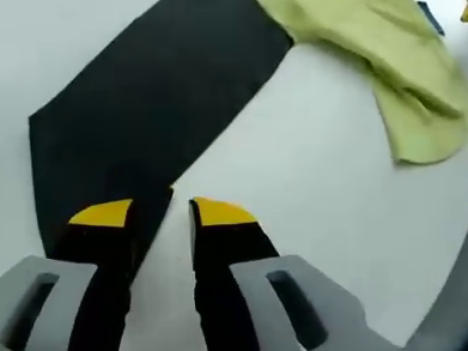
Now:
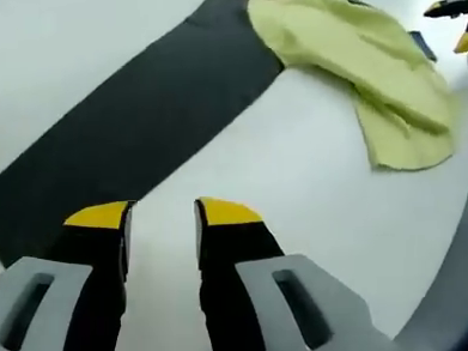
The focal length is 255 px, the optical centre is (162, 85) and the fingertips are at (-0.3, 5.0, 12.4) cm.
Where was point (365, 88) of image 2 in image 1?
[381, 66]
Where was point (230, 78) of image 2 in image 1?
[233, 53]
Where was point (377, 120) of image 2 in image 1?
[395, 103]
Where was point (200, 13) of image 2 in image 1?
out of view
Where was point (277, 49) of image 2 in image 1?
[283, 22]
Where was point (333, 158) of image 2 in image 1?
[352, 151]
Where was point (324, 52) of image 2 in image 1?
[337, 25]
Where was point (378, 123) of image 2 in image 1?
[396, 108]
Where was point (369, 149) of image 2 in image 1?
[390, 138]
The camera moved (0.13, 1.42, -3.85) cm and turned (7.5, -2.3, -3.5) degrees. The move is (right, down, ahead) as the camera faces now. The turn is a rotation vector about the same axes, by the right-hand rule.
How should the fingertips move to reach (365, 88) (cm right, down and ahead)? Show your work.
Match in image 1: (381, 66)
Lens distortion: too large to triangulate
Depth by eye ≈ 19.6 cm
Right of the camera ≈ 20.5 cm
Down from the camera ≈ 0.2 cm
Offset = (right, down, depth) − fingertips = (20.5, 0.2, 19.6) − (-0.3, 5.0, 12.4) = (20.8, -4.8, 7.2) cm
Would the fingertips close on that exact spot? no
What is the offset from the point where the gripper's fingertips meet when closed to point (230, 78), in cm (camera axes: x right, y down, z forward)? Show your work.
Match in image 1: (233, 53)
Lens distortion: small
Without the rotation = (233, 53) rotated by (-7.5, 2.3, 3.5) degrees = (244, 91)
Parallax in x = 244 − 230 = 14 px
Pixels from centre = 244 − 162 = 82 px
Depth = (focal length × move right − pixels from centre × move ahead) ÷ parallax = (255 × 0.13 − 82 × (-3.85)) ÷ 14 = (33.15 − (-315.7)) ÷ 14 = 348.85 ÷ 14 = 24.9 cm
Right of the camera ≈ 6.8 cm
Down from the camera ≈ -0.7 cm
Offset = (right, down, depth) − fingertips = (6.8, -0.7, 24.9) − (-0.3, 5.0, 12.4) = (7.1, -5.7, 12.5) cm
Would the fingertips close on that exact spot? no
